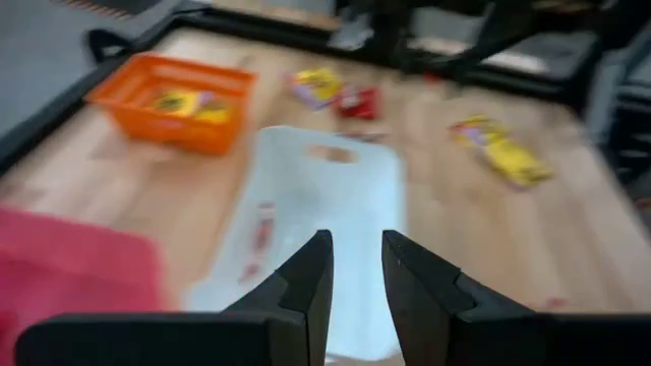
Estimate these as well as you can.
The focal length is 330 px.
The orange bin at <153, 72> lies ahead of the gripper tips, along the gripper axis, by 0.356 metres.
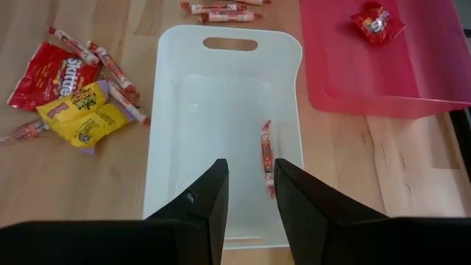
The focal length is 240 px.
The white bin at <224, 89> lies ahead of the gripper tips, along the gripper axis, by 0.199 metres.
